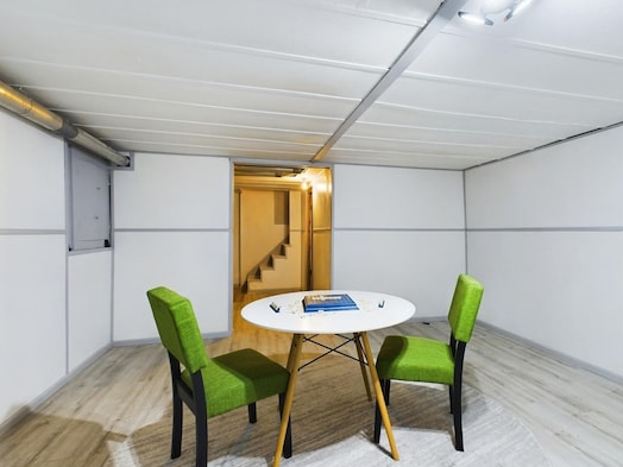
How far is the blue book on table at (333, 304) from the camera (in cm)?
221.2
